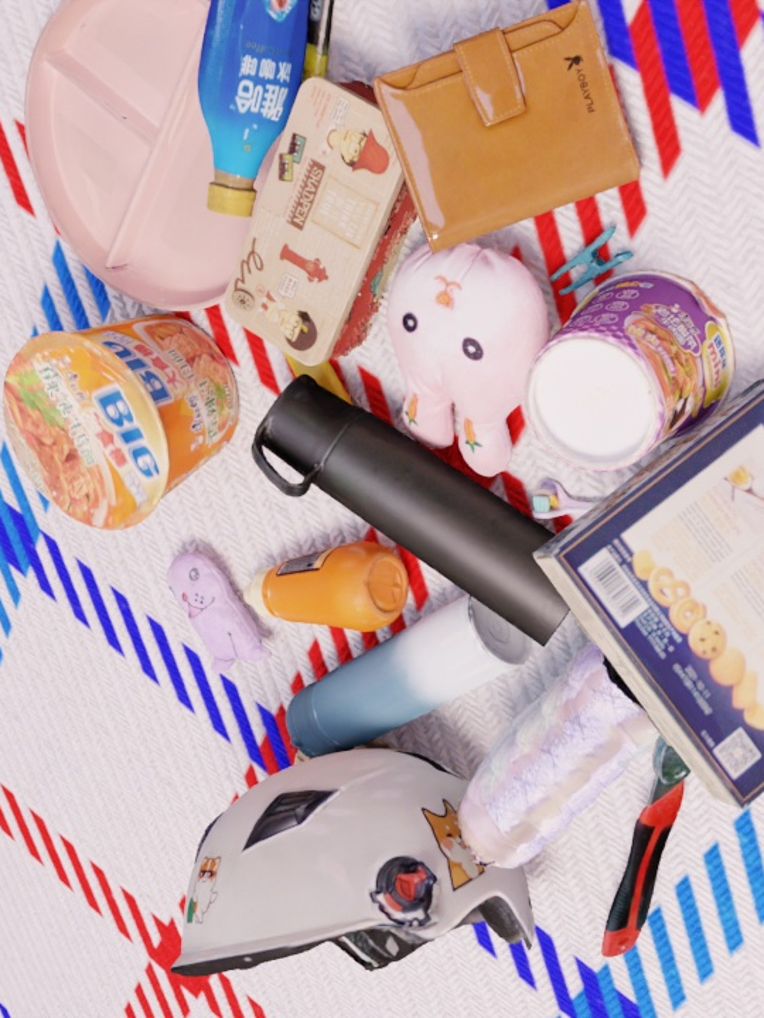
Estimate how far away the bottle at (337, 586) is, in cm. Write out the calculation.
Edges: (245, 591), (409, 591)
Real span parallel to the image plane ≈ 12.4 cm
Apparent span = 409 − 245 = 164 px
Focal length ≈ 1300 px
Distance from the camera = focal length × real span ÷ apparent span = 1300 × 12.4 ÷ 164 = 98.3 cm
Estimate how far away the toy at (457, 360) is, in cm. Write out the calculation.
Edges: (478, 244), (478, 474)
Real span parallel to the image plane ≈ 15.0 cm
Apparent span = 474 − 244 = 230 px
Distance from the camera = focal length × real span ÷ apparent span = 1300 × 15.0 ÷ 230 = 84.8 cm
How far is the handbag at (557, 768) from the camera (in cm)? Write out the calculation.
Edges: (466, 846), (622, 691)
Real span parallel to the image plane ≈ 14.5 cm
Apparent span = √((622 − 466)² + (846 − 691)²) = 220 px
Distance from the camera = focal length × real span ÷ apparent span = 1300 × 14.5 ÷ 220 = 85.7 cm
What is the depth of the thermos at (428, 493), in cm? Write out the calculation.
Edges: (258, 427), (567, 610)
Real span parallel to the image plane ≈ 24.3 cm
Apparent span = √((567 − 258)² + (610 − 427)²) = 359 px
Distance from the camera = focal length × real span ÷ apparent span = 1300 × 24.3 ÷ 359 = 88.0 cm
